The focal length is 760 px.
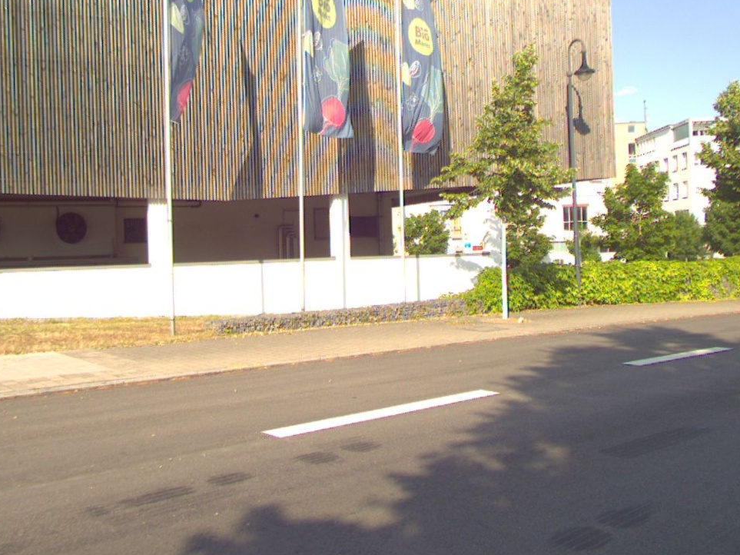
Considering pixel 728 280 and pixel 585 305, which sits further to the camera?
pixel 728 280

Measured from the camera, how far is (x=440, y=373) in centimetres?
936

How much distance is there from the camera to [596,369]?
978cm

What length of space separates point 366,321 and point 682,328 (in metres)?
5.92

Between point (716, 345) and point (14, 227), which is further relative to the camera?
point (14, 227)

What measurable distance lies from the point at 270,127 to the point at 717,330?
33.5ft

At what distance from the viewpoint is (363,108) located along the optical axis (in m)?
18.9

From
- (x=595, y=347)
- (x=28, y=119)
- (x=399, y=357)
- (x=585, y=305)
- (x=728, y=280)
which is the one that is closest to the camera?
(x=399, y=357)

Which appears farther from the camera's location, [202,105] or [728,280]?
[728,280]

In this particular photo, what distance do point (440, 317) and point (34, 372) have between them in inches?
372

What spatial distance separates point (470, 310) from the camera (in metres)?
17.8

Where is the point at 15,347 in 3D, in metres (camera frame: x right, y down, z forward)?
(-5.24, 1.01, 10.90)

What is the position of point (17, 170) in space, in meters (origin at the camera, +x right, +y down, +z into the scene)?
(-7.38, -2.16, 15.29)

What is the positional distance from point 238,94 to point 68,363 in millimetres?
9563

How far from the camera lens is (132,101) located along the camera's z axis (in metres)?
16.4

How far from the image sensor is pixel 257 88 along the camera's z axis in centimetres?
1763

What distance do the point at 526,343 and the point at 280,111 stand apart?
8.62m

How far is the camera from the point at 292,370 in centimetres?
951

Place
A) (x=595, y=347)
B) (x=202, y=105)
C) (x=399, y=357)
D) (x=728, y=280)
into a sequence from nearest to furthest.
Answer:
(x=399, y=357), (x=595, y=347), (x=202, y=105), (x=728, y=280)

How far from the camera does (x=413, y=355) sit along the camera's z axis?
11.0m

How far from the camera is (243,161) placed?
57.4ft

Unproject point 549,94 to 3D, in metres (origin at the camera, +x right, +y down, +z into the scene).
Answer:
(4.94, -4.90, 21.49)

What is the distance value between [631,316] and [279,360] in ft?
32.2
